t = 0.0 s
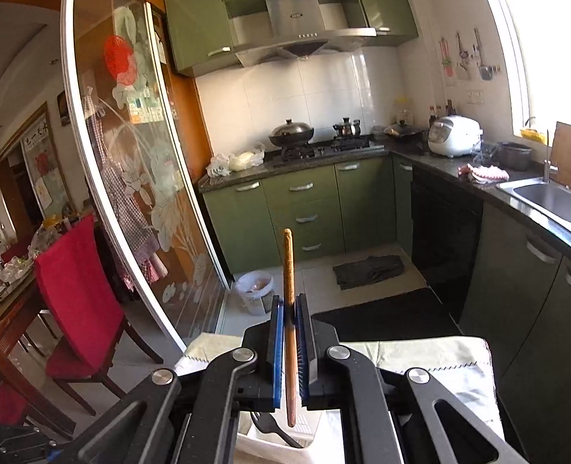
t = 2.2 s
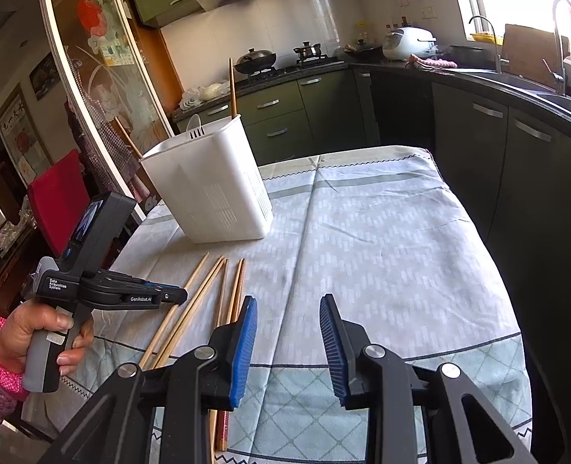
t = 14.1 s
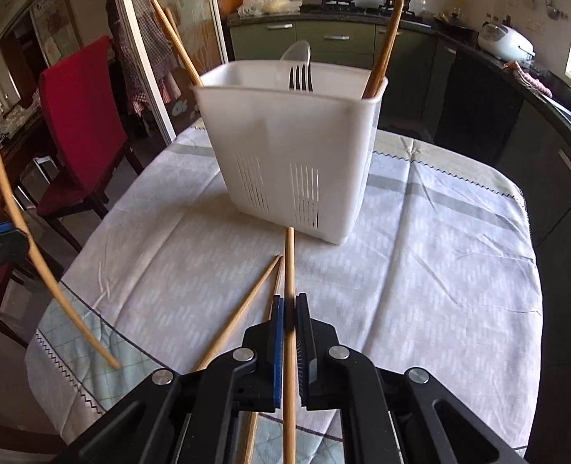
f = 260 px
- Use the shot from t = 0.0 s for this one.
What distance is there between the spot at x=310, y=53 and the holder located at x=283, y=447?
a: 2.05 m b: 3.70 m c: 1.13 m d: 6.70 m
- a: 2.05 m
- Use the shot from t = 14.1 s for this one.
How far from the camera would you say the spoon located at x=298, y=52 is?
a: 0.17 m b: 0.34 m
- a: 0.17 m
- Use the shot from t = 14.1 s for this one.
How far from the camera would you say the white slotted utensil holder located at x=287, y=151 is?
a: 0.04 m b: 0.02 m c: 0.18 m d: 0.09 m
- c: 0.18 m
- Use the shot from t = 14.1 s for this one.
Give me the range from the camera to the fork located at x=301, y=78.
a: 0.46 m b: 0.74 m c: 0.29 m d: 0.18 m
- d: 0.18 m
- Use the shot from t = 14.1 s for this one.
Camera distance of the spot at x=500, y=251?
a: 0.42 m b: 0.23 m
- b: 0.23 m
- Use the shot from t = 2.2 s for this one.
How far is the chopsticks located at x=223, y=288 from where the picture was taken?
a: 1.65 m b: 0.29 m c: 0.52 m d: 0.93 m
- b: 0.29 m
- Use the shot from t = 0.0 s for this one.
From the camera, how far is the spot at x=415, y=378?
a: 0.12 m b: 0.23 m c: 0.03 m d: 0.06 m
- d: 0.06 m
